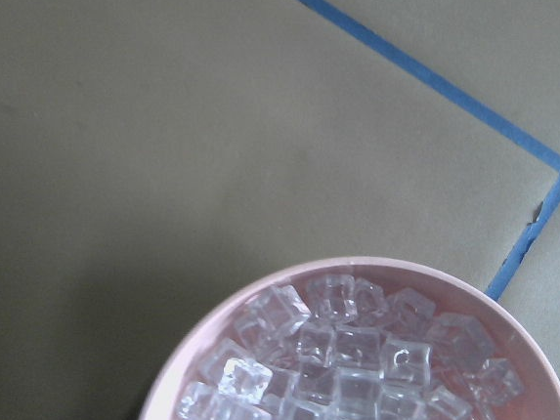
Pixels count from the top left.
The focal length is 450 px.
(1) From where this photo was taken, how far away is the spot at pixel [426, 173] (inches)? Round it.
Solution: 12
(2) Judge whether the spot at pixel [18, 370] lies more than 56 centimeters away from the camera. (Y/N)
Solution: N
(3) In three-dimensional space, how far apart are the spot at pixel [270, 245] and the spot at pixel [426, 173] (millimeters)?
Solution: 115
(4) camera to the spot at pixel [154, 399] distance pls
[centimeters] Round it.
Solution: 20
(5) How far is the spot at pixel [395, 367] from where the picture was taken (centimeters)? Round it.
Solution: 24
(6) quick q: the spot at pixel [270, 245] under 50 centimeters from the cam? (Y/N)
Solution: Y
